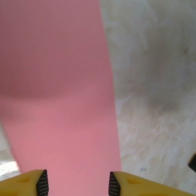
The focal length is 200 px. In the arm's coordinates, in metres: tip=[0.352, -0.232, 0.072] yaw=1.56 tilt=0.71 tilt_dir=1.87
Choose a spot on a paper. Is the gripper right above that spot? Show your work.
Paper: pixel (55, 85)
Spot straight below the gripper: (26, 141)
Gap right in the image ≈ 0.023 m
Gap up in the image ≈ 0.036 m
Image right, in the arm's axes = (cos(yaw), sin(yaw)) = (cos(1.56), sin(1.56)) = (0.011, 1.000)
Image up, in the arm's axes = (-sin(yaw), cos(yaw)) = (-1.000, 0.011)
Move = gap right × image right + gap up × image up = 0.023 × (0.011, 1.000) + 0.036 × (-1.000, 0.011) = (-0.036, 0.023) m
Goal = tip + move = (0.352, -0.232) + (-0.036, 0.023) = (0.316, -0.209) m
Length of the move = √((-0.036)² + 0.023²) = 0.043 m
Lined up (within 0.02 m)? 0.043 ≥ 0.02, so no
